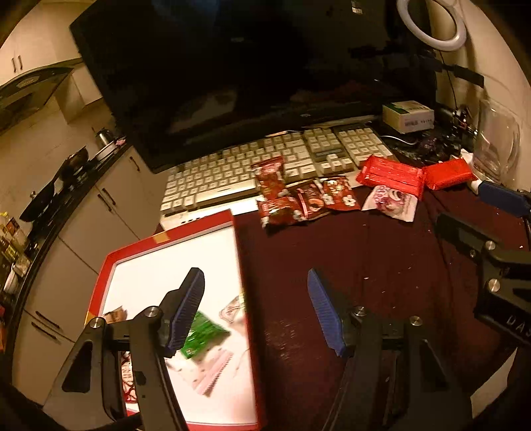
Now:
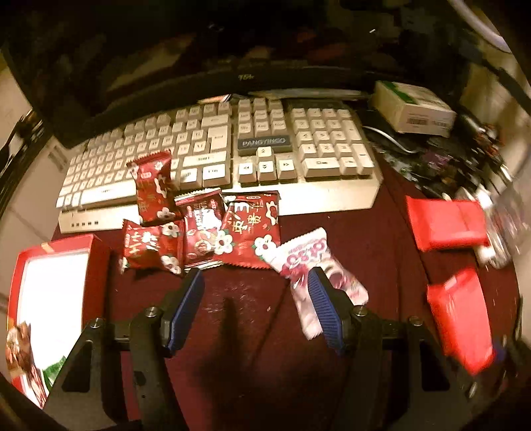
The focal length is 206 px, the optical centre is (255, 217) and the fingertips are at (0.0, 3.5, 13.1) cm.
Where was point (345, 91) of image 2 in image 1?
[365, 116]
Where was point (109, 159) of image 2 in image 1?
[216, 172]
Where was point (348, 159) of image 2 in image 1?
[378, 153]
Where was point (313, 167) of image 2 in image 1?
[361, 160]
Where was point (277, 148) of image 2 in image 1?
[338, 154]
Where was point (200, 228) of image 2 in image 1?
[310, 197]
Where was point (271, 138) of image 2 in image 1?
[333, 149]
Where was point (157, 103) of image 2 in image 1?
[246, 134]
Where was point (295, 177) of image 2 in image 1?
[352, 167]
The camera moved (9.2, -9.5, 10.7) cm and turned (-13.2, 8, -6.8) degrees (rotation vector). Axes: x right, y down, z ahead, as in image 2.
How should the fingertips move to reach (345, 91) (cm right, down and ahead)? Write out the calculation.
In image 1: (365, 116)
Lens distortion: large, but it has little effect on this depth
With the camera's turn undone = (365, 116) rotated by (13.2, -8, 6.8) degrees = (357, 73)
Disparity in y = 73 − 91 = -18 px
Pixels from centre = 73 − 217 = -144 px
Depth = (focal length × move down − pixels from centre × move ahead) ÷ disparity = (206 × (-9.5) − (-144) × 10.7) ÷ (-18) = (-1957 − (-1540.8)) ÷ (-18) = -416.2 ÷ (-18) = 23.1 cm
Right of the camera ≈ 12.8 cm
Down from the camera ≈ -17.9 cm
Offset = (right, down, depth) − fingertips = (12.8, -17.9, 23.1) − (0.0, 3.5, 13.1) = (12.8, -21.4, 10.0) cm
If I closed now, would that point be between the fingertips? no
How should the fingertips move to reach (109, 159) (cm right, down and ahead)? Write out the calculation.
In image 1: (216, 172)
Lens distortion: too large to triangulate
Depth ≈ 21.4 cm
Right of the camera ≈ -19.6 cm
Down from the camera ≈ -7.8 cm
Offset = (right, down, depth) − fingertips = (-19.6, -7.8, 21.4) − (0.0, 3.5, 13.1) = (-19.6, -11.3, 8.3) cm
If I closed now, would that point be between the fingertips? no
